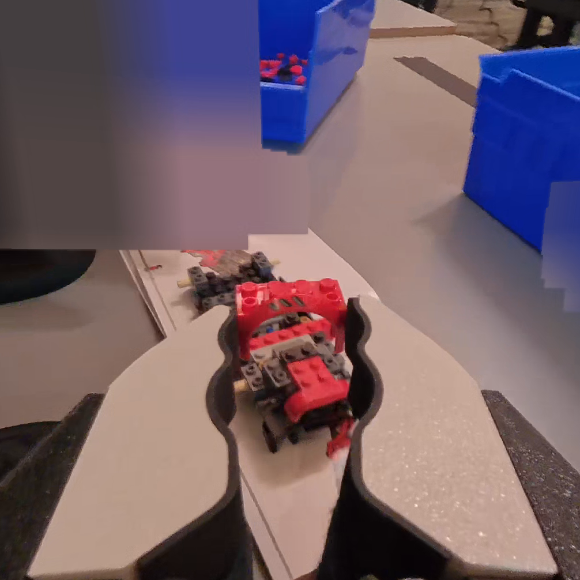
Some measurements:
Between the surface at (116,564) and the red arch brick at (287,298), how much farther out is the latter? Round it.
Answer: The front-to-back separation from the surface at (116,564) back to the red arch brick at (287,298) is 3 inches.
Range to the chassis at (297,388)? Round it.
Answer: The chassis at (297,388) appears at a camera distance of 8 inches.
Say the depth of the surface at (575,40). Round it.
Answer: The camera sees the surface at (575,40) at a depth of 99 inches.
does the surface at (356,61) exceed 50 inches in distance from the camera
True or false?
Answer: false
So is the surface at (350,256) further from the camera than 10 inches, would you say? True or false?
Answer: true
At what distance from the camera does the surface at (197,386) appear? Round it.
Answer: Measured from the camera, the surface at (197,386) is 4 inches away.
